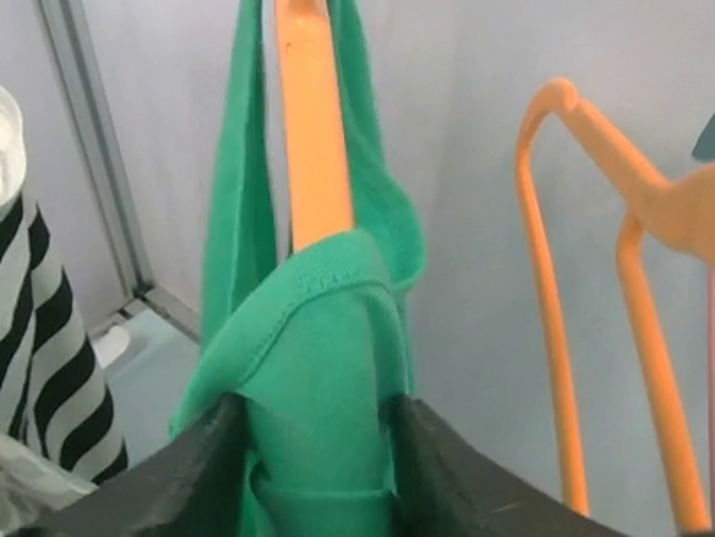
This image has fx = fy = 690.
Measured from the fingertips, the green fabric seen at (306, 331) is 24 mm away.
